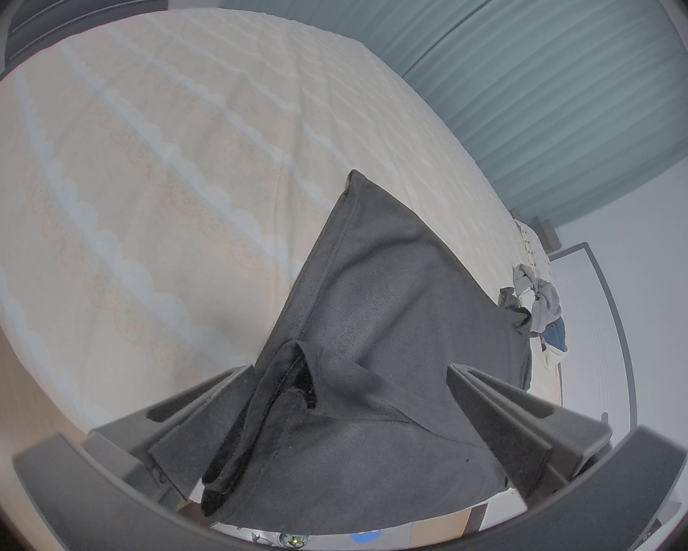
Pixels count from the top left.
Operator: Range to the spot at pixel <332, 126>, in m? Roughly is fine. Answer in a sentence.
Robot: Measured from the camera, the spot at pixel <332, 126> is 0.24 m away.
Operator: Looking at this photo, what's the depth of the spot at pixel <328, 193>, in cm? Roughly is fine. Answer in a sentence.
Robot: Along the camera's viewing axis, the spot at pixel <328, 193> is 20 cm out.
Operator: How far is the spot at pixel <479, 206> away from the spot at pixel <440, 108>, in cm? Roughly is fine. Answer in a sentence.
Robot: The distance from the spot at pixel <479, 206> to the spot at pixel <440, 108> is 103 cm.
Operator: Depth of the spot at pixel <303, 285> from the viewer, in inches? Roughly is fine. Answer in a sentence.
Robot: Looking through the camera, the spot at pixel <303, 285> is about 6 in away.
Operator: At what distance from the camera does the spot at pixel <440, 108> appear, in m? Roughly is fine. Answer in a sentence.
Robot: From the viewpoint of this photo, the spot at pixel <440, 108> is 1.07 m away.
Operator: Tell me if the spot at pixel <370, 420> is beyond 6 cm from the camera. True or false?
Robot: true
